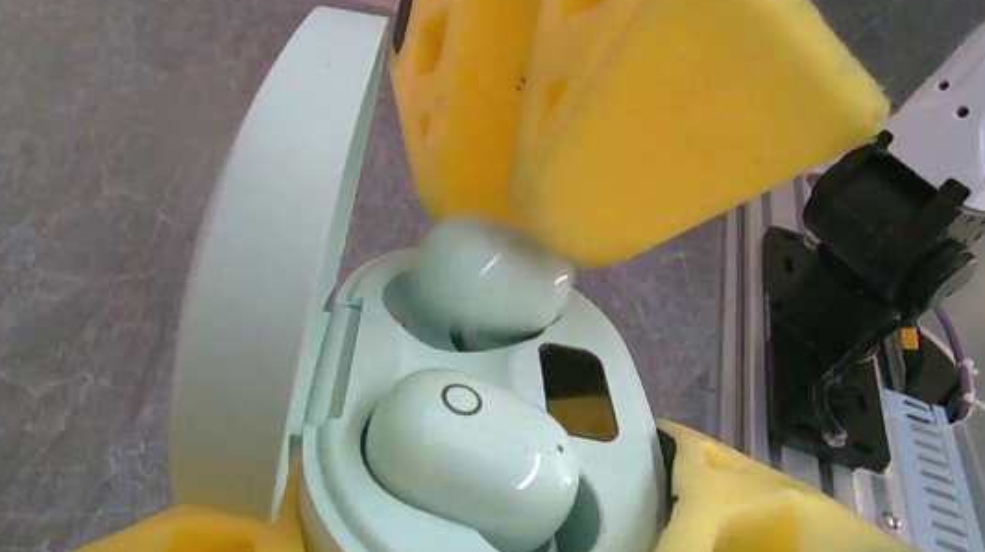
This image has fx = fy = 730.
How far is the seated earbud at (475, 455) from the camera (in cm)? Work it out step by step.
Real span ≈ 2.1 cm
Endpoints: (379, 406), (571, 504)
Apparent span = √((571 − 379)² + (504 − 406)²) = 216 px
Distance = focal length × real span ÷ apparent span = 730 × 2.1 ÷ 216 = 7.1 cm
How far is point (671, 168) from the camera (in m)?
0.08
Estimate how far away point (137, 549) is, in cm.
6.5
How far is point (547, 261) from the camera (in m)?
0.09
